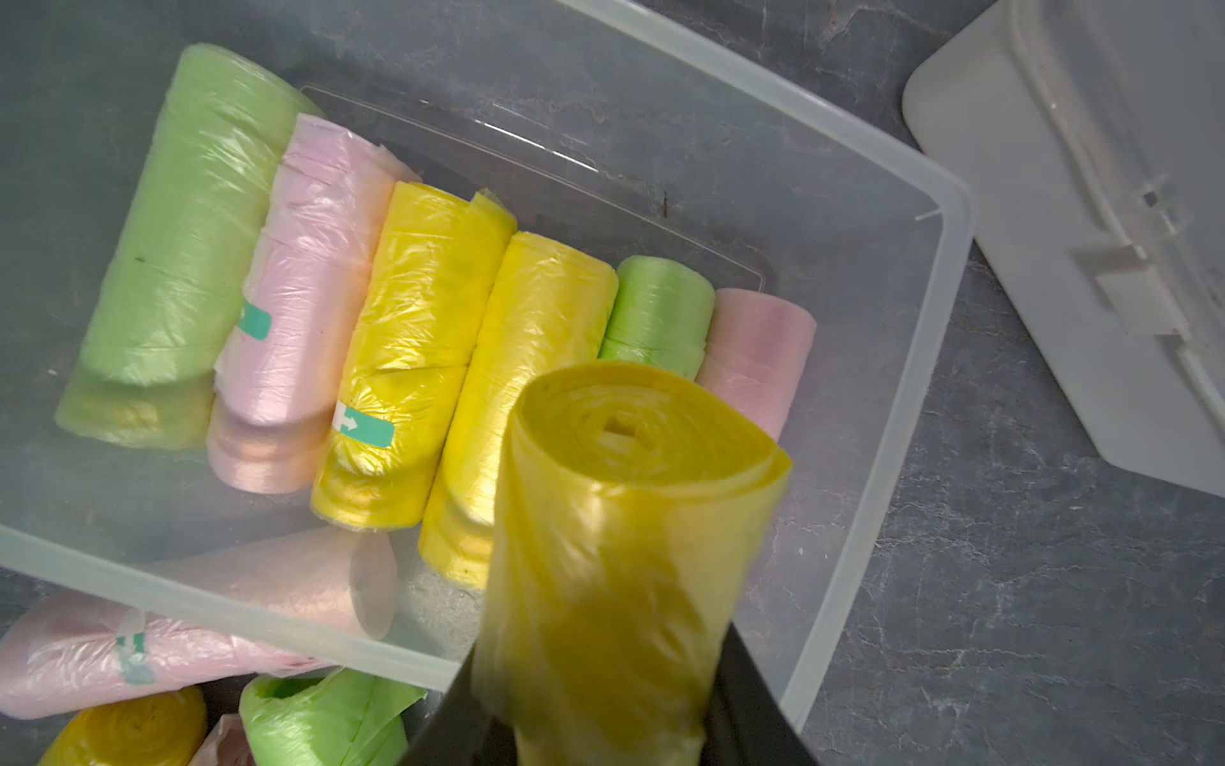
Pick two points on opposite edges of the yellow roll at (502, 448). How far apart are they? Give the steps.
Physical span: about 13.1 cm
Edge pixels: (458, 582), (570, 247)
Span in pixels = sqrt((570 - 458)^2 + (582 - 247)^2) = 353 px
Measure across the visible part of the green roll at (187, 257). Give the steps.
Physical span: about 14.0 cm
Edge pixels: (120, 443), (257, 65)
Span in pixels = sqrt((257 - 120)^2 + (443 - 65)^2) = 402 px
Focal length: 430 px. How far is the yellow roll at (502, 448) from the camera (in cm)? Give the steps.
Distance = focal length * physical span / span in pixels = 430 * 13.1 / 353 = 16.0 cm
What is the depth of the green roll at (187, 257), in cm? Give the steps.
Distance = focal length * physical span / span in pixels = 430 * 14.0 / 402 = 15.0 cm
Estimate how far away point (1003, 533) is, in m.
0.258
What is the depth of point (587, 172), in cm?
21.7
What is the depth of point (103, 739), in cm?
17.4
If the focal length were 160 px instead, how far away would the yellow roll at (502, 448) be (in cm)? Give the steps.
Distance = focal length * physical span / span in pixels = 160 * 13.1 / 353 = 5.9 cm
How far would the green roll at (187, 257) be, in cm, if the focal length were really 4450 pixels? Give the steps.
Distance = focal length * physical span / span in pixels = 4450 * 14.0 / 402 = 155.0 cm
